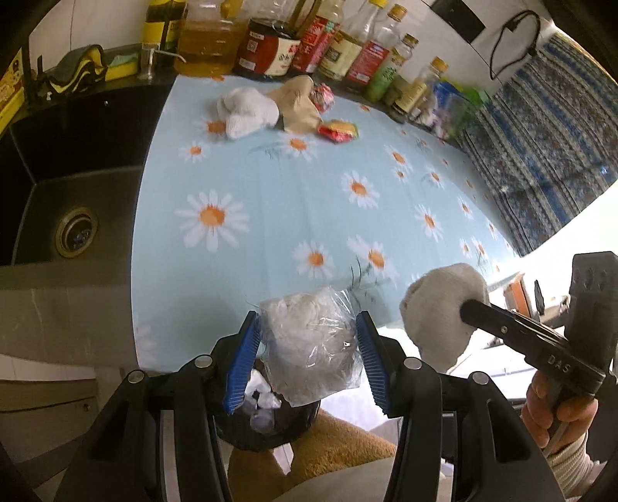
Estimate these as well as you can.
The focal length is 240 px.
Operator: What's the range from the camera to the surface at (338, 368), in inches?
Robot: About 3.9 inches
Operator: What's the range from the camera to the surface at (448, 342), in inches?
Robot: About 6.1 inches
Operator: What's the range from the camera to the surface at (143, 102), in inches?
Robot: About 10.2 inches
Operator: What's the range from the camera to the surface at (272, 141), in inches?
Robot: About 10.8 inches
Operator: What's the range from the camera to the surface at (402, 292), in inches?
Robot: About 10.1 inches
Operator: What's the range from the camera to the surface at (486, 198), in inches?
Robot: About 21.9 inches
